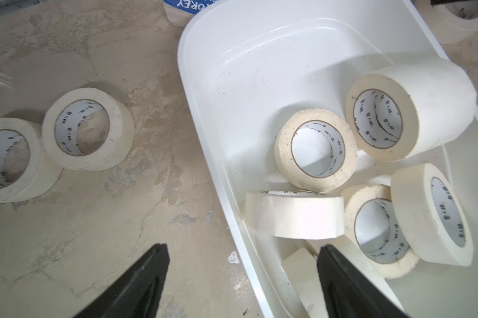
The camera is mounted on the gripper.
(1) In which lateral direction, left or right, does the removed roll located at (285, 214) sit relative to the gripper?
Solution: right
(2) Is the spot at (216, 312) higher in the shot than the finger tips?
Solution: no
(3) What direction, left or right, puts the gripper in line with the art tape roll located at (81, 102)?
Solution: left
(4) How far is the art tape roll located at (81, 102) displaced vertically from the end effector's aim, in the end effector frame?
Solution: up by 2.5 centimeters
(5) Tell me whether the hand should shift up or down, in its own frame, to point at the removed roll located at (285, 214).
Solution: down
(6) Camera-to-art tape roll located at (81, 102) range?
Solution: 27.5 centimeters
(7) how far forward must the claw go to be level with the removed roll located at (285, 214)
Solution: 7.2 centimeters
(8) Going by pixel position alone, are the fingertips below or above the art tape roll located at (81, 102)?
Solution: below
